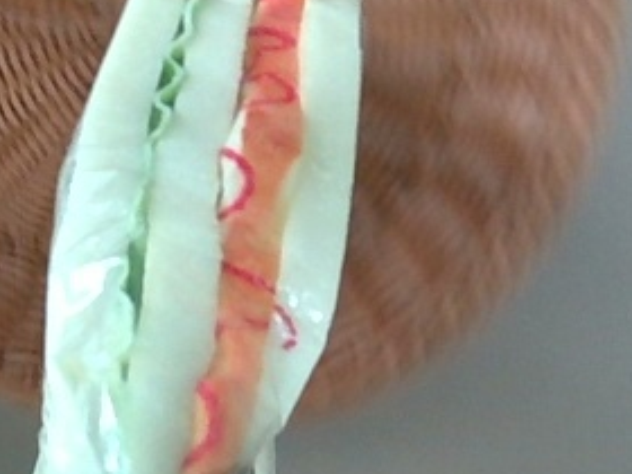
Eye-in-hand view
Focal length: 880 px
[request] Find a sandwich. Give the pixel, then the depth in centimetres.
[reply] [195, 301], 13.1 cm
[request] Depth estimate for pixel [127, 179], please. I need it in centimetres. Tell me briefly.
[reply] Roughly 14.0 cm from the viewpoint.
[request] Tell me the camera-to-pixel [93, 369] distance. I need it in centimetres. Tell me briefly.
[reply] That's 12.7 cm.
